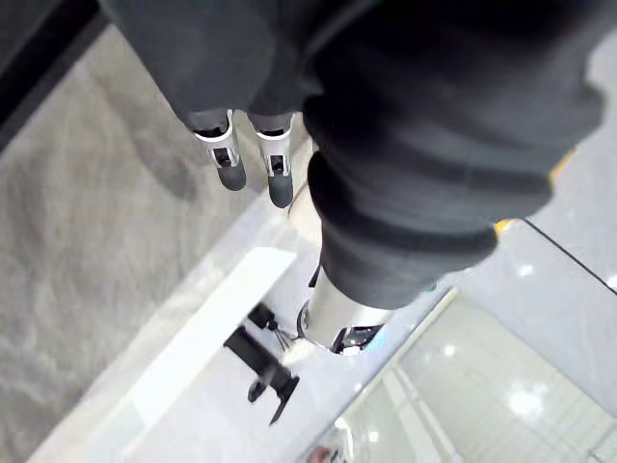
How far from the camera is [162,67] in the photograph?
7.3 centimetres

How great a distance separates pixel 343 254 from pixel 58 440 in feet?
0.79

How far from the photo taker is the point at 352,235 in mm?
70

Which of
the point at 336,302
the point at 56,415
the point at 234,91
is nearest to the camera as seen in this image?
the point at 234,91

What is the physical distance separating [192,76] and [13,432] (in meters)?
0.24

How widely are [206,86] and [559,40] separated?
0.249 ft

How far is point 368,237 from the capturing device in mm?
69

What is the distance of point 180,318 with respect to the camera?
225 millimetres

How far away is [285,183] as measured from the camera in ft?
0.55

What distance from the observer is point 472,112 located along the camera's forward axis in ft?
0.15

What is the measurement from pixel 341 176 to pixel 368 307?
2.29 inches

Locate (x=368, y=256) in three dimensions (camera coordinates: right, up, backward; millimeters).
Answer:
(13, -3, -74)

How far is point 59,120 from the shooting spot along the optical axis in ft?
0.56

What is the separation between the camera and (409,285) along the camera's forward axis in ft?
0.29

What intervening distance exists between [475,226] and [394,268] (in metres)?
0.02

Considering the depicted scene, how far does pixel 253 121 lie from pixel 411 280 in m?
0.08

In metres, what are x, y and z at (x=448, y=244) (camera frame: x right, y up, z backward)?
(0.032, -0.001, -0.070)

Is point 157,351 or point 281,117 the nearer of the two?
point 281,117

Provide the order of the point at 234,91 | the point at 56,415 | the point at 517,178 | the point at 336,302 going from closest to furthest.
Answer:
the point at 517,178 < the point at 234,91 < the point at 336,302 < the point at 56,415

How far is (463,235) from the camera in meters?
0.07

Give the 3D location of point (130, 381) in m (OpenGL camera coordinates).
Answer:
(-0.149, -0.111, -0.235)

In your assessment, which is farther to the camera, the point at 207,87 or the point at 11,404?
the point at 11,404

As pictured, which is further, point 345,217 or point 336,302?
point 336,302
